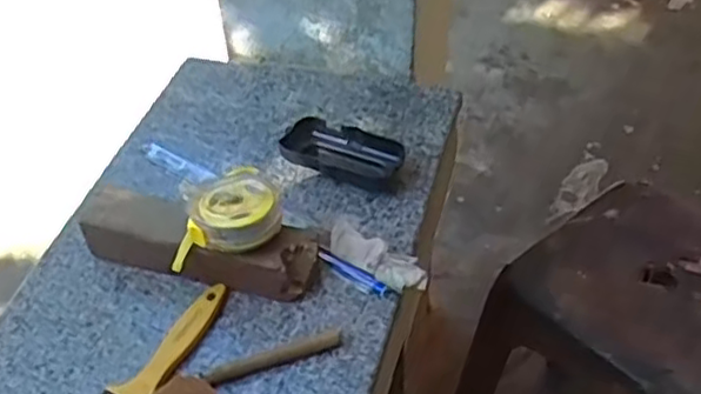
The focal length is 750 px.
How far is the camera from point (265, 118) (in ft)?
2.425

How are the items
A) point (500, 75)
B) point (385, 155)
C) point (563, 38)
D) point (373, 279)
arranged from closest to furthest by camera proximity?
1. point (373, 279)
2. point (385, 155)
3. point (500, 75)
4. point (563, 38)

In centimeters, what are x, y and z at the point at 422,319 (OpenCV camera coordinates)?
(12.7, 21.6, 132.8)

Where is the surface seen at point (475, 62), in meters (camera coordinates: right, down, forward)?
(0.296, -0.317, 1.830)

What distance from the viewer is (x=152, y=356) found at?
53.5 centimetres

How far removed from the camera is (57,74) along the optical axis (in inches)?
80.71

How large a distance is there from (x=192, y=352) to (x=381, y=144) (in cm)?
25.4

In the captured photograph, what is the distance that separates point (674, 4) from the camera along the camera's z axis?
2.004 metres

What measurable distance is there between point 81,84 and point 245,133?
4.485 feet

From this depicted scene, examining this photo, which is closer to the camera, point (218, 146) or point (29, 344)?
point (29, 344)

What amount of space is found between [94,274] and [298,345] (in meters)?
0.185

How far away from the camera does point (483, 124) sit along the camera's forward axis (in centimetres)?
166.0

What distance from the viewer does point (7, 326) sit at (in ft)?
1.876

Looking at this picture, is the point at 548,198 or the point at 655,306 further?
the point at 548,198

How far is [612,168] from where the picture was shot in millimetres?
1605

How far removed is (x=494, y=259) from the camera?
145.0 centimetres

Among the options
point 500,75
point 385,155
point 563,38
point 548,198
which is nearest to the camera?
point 385,155

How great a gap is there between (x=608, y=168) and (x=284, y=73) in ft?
3.262

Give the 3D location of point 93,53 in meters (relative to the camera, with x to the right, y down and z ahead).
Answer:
(-0.686, -0.382, 2.013)

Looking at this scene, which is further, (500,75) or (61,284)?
(500,75)

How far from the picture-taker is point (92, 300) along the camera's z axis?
1.927 feet

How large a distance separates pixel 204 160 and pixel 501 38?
1.759 m

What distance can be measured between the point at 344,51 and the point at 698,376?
1.631ft
